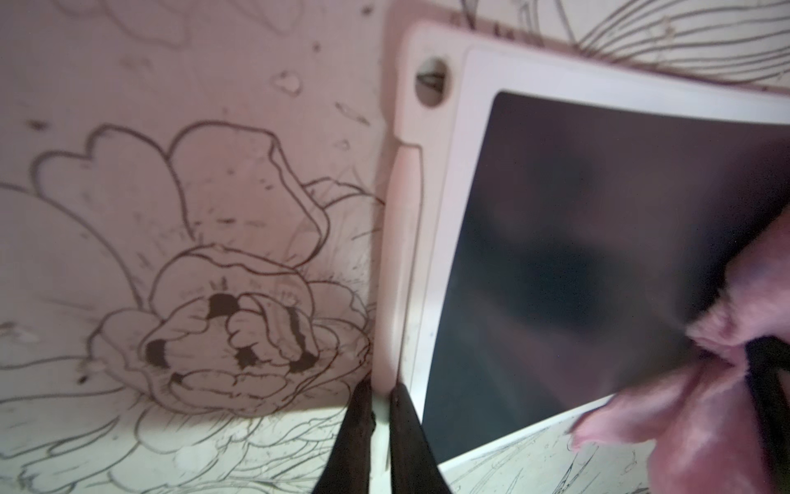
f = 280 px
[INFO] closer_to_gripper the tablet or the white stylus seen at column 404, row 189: white stylus
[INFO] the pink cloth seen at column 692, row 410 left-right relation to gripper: right
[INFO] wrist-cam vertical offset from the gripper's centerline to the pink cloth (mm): 58 down
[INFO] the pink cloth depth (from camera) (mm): 152
